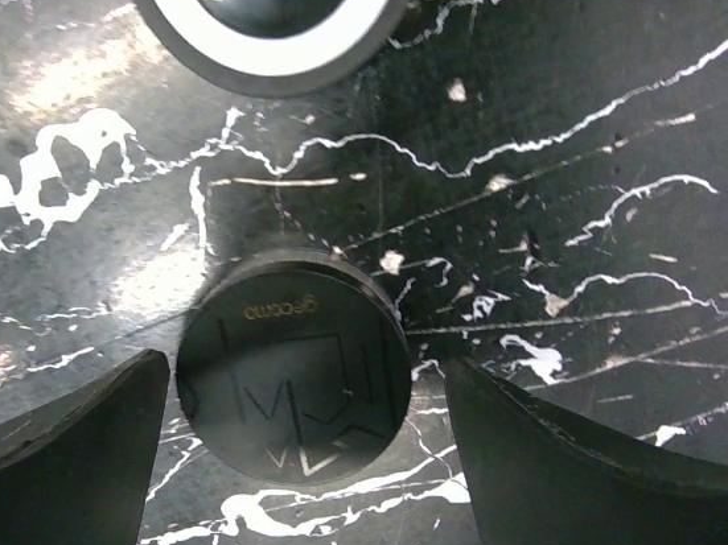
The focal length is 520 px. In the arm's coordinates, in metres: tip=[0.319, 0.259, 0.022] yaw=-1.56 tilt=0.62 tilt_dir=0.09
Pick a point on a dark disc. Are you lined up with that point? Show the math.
Dark disc: pixel (292, 384)
Where the gripper would land if it went straight down: (304, 371)
Error right in the picture ≈ -0.002 m
Error up in the picture ≈ 0.002 m
Picture right, in the arm's axes = (cos(yaw), sin(yaw)) = (cos(-1.56), sin(-1.56)) = (0.011, -1.000)
Picture up, in the arm's axes = (-sin(yaw), cos(yaw)) = (1.000, 0.011)
Move = error right × picture right + error up × picture up = -0.002 × (0.011, -1.000) + 0.002 × (1.000, 0.011) = (0.002, 0.002) m
Target = tip + move = (0.319, 0.259) + (0.002, 0.002) = (0.321, 0.261) m
Distance to move = √(0.002² + 0.002²) = 0.003 m
Lined up (within 0.02 m)? 0.003 < 0.02, so yes
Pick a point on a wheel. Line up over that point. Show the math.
Wheel: pixel (266, 34)
Where the gripper would land if it went straight down: (304, 371)
Error right in the picture ≈ -0.003 m
Error up in the picture ≈ 0.079 m
Picture right, in the arm's axes = (cos(yaw), sin(yaw)) = (cos(-1.56), sin(-1.56)) = (0.011, -1.000)
Picture up, in the arm's axes = (-sin(yaw), cos(yaw)) = (1.000, 0.011)
Move = error right × picture right + error up × picture up = -0.003 × (0.011, -1.000) + 0.079 × (1.000, 0.011) = (0.079, 0.004) m
Target = tip + move = (0.319, 0.259) + (0.079, 0.004) = (0.398, 0.263) m
Distance to move = √(0.079² + 0.004²) = 0.079 m
Lined up to begin with (within 0.02 m)? 0.079 ≥ 0.02, so no
